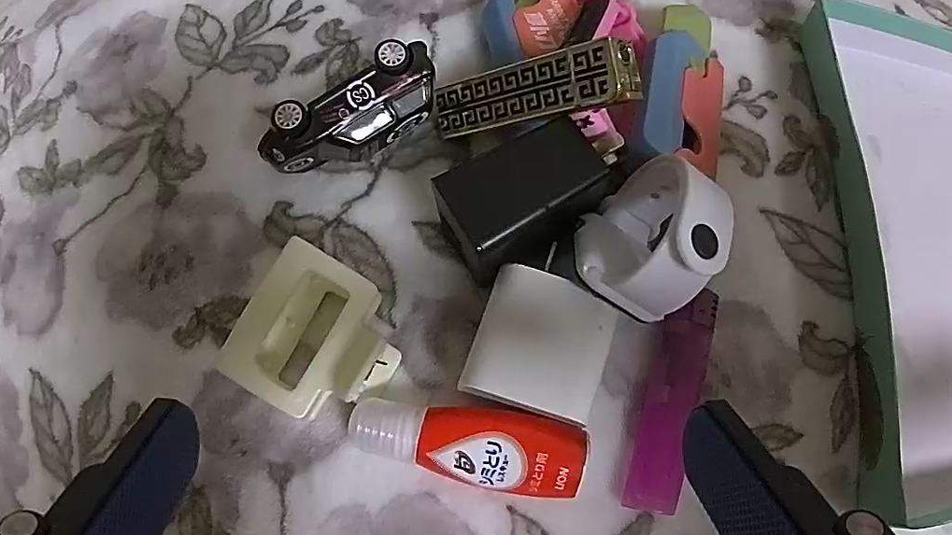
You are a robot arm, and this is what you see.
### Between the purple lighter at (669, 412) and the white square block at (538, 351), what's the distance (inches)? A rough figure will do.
2 in

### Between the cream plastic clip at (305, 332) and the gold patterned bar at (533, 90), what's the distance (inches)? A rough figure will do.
4 in

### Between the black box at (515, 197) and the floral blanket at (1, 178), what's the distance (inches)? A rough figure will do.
10 in

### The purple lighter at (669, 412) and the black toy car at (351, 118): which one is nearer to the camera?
the purple lighter

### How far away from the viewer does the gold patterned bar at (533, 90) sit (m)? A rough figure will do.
0.18 m

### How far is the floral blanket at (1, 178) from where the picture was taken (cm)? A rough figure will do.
24 cm

